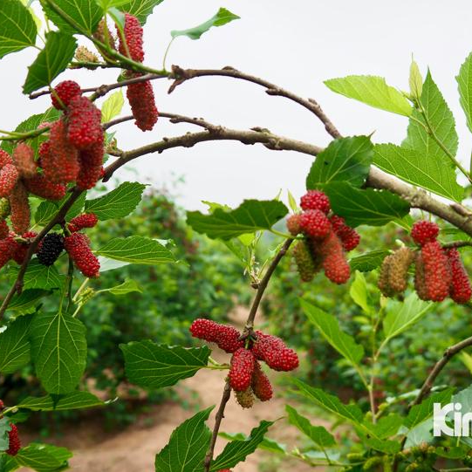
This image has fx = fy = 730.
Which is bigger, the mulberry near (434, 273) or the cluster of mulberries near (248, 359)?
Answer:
cluster of mulberries
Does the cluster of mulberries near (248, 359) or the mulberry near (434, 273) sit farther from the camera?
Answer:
cluster of mulberries
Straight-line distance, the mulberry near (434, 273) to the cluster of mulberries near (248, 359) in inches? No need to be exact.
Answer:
4
